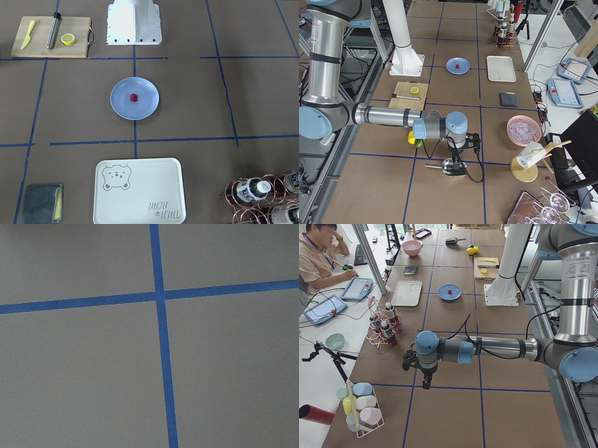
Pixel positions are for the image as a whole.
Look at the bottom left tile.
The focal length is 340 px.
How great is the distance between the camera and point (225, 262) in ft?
1.241

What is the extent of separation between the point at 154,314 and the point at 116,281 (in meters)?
0.056

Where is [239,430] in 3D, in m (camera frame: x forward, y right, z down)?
(0.377, 0.098, 0.103)

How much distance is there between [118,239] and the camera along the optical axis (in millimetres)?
375

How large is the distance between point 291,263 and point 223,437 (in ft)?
0.679

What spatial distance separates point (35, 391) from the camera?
0.371 meters

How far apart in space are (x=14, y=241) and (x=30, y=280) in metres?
0.048

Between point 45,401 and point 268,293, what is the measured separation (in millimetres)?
274

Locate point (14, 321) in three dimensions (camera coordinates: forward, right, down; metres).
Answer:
(0.371, -0.151, -0.016)

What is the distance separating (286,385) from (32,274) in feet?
1.006

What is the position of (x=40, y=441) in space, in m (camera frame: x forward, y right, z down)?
(0.371, -0.120, 0.117)

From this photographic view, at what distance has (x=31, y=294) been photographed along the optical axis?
37.2cm

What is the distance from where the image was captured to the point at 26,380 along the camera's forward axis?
37.1 centimetres

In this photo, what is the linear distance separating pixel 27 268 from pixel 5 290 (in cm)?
3.5

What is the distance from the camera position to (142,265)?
376 millimetres

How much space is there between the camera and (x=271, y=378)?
378 millimetres

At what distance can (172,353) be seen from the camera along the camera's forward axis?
1.233 ft

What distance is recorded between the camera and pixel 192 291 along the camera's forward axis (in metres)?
0.377
